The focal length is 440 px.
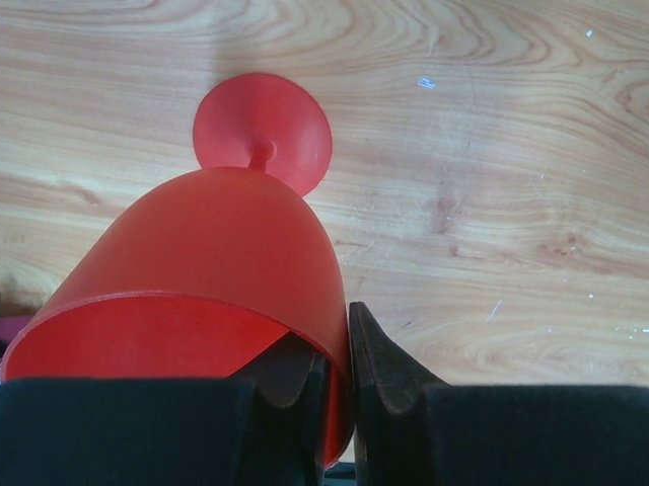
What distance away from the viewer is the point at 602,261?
0.290 meters

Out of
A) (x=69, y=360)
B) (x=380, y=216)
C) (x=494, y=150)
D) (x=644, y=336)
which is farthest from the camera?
(x=644, y=336)

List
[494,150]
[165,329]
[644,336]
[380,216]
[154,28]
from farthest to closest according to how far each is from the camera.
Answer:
[644,336], [380,216], [494,150], [154,28], [165,329]

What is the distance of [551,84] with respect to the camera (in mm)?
224

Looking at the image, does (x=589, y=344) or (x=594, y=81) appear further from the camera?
(x=589, y=344)

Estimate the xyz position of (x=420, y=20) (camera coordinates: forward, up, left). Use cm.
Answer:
(20.7, 10.6, -4.6)

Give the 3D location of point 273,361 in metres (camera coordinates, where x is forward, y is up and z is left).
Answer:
(0.086, -0.023, 0.010)

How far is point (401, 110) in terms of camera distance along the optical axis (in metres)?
0.231

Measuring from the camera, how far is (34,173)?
0.248 meters

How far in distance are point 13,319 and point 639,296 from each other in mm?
432

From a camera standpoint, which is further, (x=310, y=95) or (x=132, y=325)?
(x=310, y=95)

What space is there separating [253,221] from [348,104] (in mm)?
140

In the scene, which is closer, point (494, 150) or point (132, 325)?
point (132, 325)

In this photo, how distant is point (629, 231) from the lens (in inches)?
10.87

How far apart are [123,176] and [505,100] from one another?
0.214 meters

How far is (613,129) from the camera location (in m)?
0.238

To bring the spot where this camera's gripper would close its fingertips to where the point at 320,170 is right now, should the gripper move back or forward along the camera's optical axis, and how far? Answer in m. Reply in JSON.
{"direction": "forward", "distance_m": 0.095}

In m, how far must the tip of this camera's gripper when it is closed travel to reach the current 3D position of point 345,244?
0.131

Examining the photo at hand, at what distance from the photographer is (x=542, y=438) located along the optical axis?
0.031 metres

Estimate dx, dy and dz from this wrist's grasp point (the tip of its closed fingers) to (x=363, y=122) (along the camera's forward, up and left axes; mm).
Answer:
(85, 85, -16)

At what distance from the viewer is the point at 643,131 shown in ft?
0.782

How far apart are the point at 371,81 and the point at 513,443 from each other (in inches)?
8.47

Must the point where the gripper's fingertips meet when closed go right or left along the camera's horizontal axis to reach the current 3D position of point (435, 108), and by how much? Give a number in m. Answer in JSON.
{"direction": "right", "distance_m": 0.054}

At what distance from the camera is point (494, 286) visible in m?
0.300

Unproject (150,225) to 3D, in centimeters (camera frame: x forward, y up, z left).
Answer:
(10.5, 0.4, 4.1)

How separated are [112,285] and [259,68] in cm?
16.1

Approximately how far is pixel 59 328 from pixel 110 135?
0.155 m
